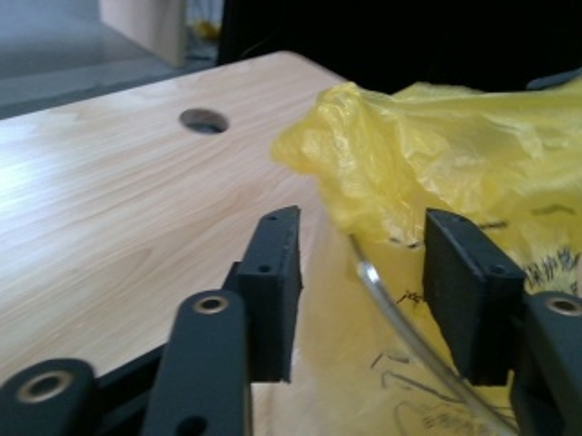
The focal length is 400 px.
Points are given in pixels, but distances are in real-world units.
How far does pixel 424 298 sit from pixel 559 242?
50 mm

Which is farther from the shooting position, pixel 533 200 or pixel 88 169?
pixel 88 169

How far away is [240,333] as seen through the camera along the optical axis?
0.06 metres

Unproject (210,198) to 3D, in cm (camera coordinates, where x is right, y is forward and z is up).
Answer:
(-6.5, 32.9, 1.6)

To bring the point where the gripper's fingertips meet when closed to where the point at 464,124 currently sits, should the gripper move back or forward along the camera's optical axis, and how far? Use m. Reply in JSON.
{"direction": "forward", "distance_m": 0.031}

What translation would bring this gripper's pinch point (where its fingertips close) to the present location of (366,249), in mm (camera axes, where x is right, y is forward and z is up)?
(1, -2, -1)

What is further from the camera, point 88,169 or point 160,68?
point 160,68

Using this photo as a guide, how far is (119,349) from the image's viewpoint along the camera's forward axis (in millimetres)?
224

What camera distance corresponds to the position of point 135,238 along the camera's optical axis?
0.28m

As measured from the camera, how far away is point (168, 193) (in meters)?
0.32

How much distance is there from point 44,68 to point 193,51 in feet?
2.12

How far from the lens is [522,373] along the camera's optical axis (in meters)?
0.07

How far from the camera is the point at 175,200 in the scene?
31.8 cm

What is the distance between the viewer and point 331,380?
0.760 ft

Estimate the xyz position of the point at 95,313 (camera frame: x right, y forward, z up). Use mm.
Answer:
(-111, 236, -55)

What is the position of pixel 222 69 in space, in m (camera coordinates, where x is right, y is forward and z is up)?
(-0.085, 0.506, 0.187)

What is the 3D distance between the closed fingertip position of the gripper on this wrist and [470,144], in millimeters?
64

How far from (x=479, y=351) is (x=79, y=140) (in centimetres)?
35.9

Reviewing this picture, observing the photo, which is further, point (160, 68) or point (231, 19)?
point (160, 68)

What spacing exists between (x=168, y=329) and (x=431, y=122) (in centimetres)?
18.5

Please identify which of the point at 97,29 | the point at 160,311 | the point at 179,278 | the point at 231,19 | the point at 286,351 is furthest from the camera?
the point at 97,29

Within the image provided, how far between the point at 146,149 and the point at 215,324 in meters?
0.32

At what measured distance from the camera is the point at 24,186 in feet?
0.98

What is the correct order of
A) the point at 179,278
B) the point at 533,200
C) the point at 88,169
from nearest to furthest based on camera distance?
the point at 533,200 → the point at 179,278 → the point at 88,169

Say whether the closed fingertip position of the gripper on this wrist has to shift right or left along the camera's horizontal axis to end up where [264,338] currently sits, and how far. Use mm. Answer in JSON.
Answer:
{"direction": "left", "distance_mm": 25}

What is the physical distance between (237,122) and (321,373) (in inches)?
11.07

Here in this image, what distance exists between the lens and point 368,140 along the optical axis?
0.13 metres
